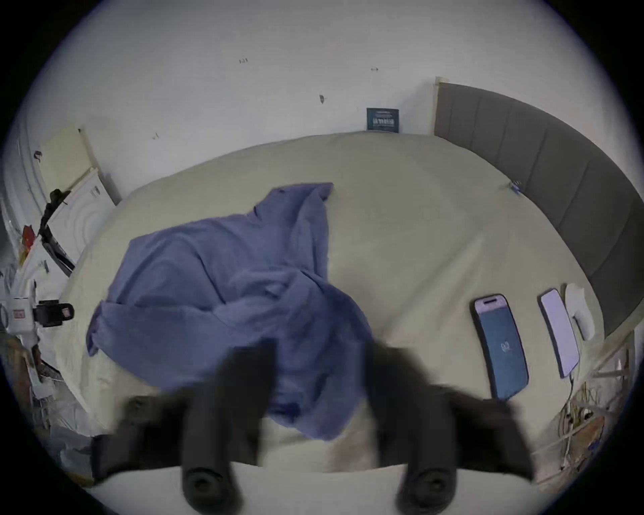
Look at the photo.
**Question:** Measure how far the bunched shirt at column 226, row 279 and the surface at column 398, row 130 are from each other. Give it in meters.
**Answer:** Estimated: 1.078 meters.

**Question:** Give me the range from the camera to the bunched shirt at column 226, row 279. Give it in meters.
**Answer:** It's roughly 0.258 meters from the lens.

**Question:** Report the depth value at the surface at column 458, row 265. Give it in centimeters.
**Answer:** Somewhere near 24.6 centimeters.

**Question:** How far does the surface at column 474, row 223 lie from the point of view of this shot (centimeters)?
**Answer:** That's 29.0 centimeters.

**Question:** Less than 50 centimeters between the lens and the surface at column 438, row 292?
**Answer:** Yes.

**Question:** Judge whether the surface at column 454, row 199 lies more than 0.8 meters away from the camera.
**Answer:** No.

